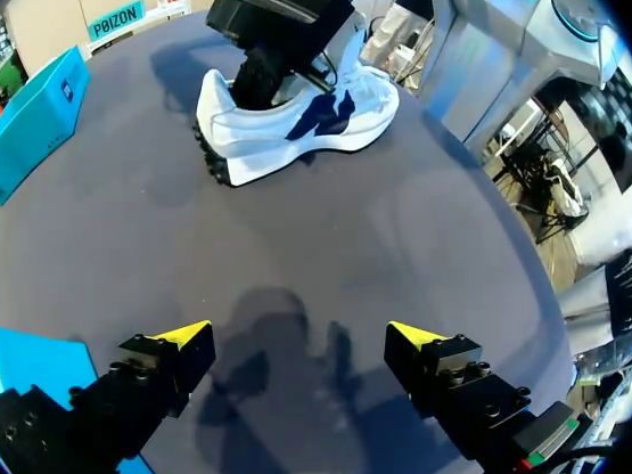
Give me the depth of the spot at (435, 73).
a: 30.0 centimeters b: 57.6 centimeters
b: 57.6 centimeters
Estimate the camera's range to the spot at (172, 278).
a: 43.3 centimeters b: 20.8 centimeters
b: 20.8 centimeters
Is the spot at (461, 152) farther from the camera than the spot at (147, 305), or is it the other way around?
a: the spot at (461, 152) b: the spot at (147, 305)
a: the spot at (461, 152)
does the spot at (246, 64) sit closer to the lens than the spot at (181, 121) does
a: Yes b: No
a: Yes
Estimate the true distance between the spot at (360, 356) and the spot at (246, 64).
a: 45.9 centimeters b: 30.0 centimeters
b: 30.0 centimeters
